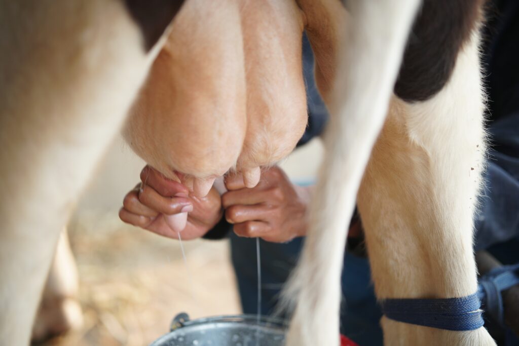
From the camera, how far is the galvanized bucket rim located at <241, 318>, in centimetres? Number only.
119.4
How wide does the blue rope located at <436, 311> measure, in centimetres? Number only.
3.8
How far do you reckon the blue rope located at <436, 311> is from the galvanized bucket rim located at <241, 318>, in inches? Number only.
11.6
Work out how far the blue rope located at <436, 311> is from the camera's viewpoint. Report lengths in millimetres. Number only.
1071
